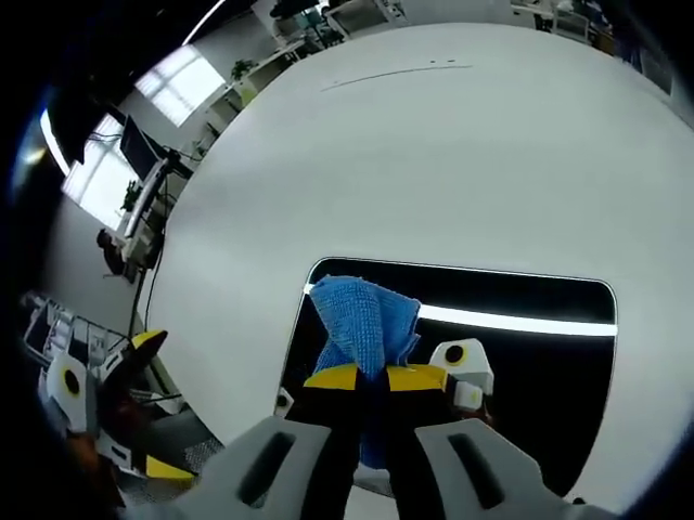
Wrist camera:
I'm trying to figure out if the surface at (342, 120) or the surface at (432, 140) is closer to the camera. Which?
surface at (432, 140)

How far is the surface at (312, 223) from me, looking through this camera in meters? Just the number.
0.208

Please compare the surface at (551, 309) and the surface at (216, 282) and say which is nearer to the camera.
surface at (551, 309)

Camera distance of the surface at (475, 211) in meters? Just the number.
0.150

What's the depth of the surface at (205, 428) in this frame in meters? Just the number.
0.167

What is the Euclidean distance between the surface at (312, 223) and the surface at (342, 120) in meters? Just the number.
0.175

